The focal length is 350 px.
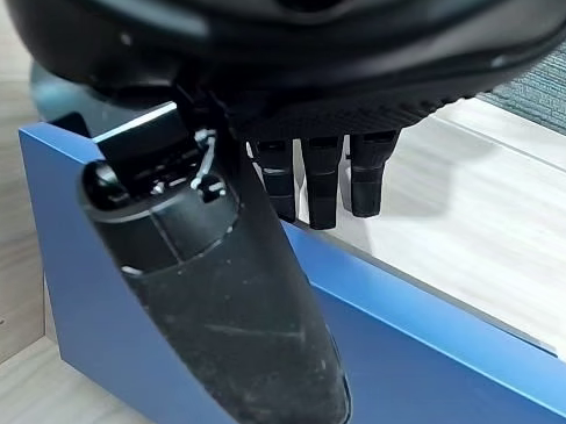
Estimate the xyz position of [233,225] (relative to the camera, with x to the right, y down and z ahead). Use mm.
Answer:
(-9, 2, 62)

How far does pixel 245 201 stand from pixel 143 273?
0.072 ft

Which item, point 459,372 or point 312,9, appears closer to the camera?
point 312,9

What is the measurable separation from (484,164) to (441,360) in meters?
0.103

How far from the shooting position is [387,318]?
13.1cm

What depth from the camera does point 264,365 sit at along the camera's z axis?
0.235 feet

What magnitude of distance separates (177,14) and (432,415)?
0.159m

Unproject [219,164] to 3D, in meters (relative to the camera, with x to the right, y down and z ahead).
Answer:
(-0.011, -0.008, 0.061)

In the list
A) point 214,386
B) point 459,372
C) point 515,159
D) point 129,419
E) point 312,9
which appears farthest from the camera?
point 129,419

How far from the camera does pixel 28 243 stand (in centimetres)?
30.4

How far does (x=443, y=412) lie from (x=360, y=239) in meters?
0.102

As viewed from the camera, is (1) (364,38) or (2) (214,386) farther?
(2) (214,386)

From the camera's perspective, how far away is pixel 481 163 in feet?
0.589

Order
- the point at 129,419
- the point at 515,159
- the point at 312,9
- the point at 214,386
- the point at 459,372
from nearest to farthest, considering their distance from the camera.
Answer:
the point at 312,9
the point at 214,386
the point at 459,372
the point at 515,159
the point at 129,419

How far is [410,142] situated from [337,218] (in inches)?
2.30

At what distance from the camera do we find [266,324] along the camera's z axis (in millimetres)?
68

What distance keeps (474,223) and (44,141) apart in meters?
0.212

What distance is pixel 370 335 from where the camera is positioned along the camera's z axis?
0.440 ft

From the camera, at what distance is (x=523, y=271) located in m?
0.189

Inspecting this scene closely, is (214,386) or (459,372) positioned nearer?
(214,386)

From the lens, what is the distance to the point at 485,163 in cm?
17.9

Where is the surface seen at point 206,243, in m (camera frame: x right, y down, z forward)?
(-0.013, 0.005, 0.060)

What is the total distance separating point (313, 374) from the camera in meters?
0.077
